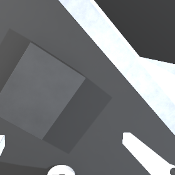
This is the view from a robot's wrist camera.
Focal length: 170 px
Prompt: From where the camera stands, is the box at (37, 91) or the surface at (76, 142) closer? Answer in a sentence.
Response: The box at (37, 91) is the nearer one.

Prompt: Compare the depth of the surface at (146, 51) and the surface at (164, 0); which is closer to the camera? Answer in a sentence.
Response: The surface at (164, 0) sits closer.

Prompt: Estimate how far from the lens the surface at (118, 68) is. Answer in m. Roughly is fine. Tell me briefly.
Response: 1.4 m, roughly.

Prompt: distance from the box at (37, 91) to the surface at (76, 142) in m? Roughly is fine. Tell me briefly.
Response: Roughly 0.2 m in a straight line.

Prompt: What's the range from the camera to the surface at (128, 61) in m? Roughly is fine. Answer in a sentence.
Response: Its depth is about 1.4 m.

